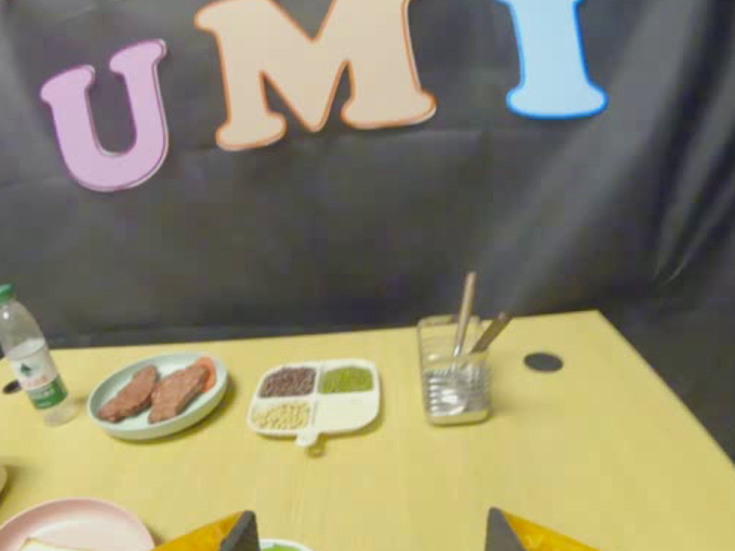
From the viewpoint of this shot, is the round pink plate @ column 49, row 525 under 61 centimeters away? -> Yes.
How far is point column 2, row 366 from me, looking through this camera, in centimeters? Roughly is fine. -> About 84 centimeters from the camera.
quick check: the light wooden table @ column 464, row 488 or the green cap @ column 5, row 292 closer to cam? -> The light wooden table sits closer.
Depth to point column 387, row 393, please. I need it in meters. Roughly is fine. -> Around 0.63 meters.
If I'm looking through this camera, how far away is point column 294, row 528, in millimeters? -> Somewhere near 386 millimeters.
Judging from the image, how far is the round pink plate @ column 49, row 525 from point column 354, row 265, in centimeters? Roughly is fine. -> Somewhere around 68 centimeters.
